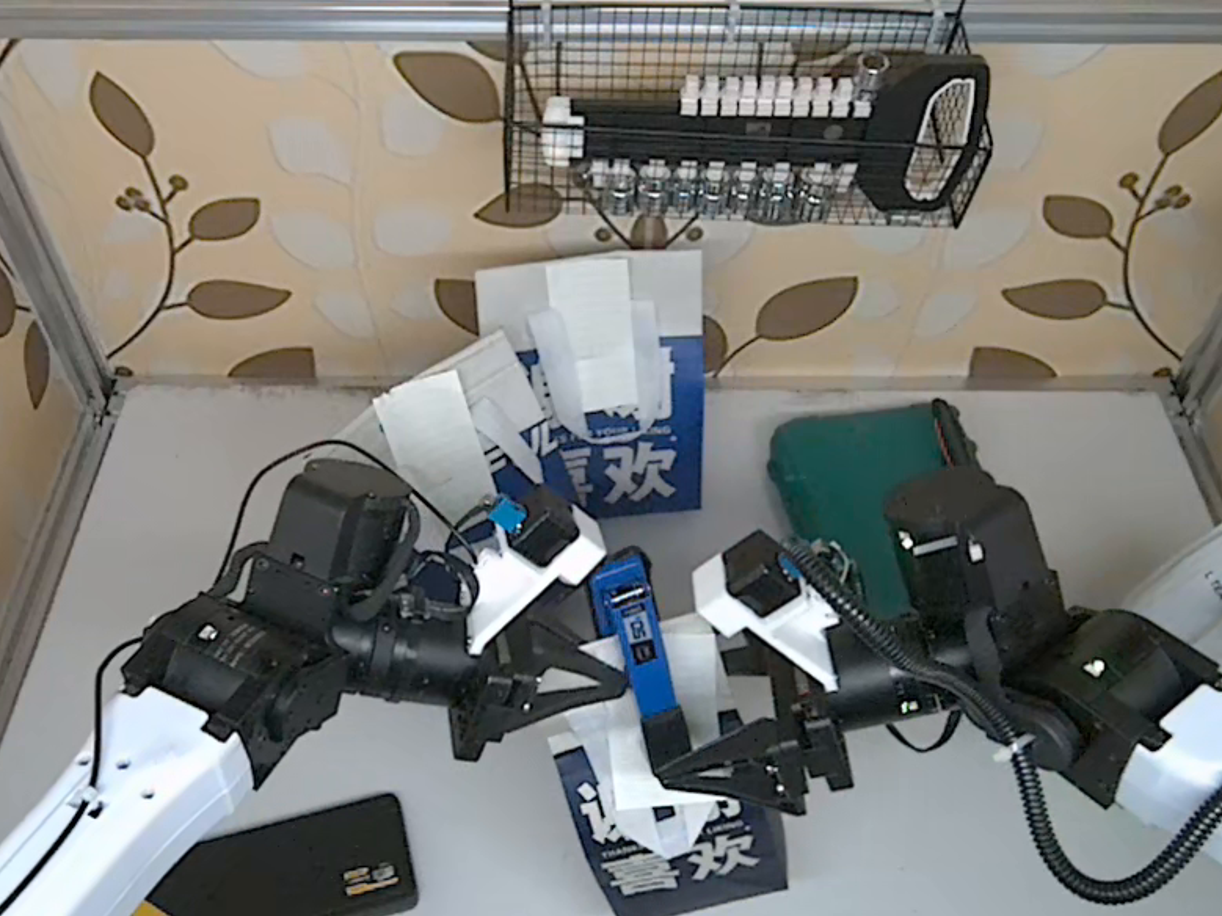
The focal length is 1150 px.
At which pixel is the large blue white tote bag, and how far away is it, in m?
(618, 465), 1.064 m
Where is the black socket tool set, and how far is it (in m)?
(915, 132), 0.855 m
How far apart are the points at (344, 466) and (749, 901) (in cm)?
43.6
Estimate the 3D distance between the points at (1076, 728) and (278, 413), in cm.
91.7
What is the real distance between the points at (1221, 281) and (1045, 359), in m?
0.179
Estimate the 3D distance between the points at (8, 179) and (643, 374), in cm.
60.5
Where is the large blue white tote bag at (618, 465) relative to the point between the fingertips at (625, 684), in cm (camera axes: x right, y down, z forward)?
1.1, -14.1, 38.4
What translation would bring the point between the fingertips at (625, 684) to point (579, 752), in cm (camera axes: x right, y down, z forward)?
-2.7, 5.1, 5.0
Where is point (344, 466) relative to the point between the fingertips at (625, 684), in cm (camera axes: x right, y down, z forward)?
-14.9, -12.6, -8.3
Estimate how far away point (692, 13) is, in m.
0.913
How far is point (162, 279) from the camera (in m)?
1.167
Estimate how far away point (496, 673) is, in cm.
60.2
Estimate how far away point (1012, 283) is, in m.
1.164
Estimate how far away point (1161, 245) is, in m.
1.118
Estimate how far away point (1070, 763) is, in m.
0.537
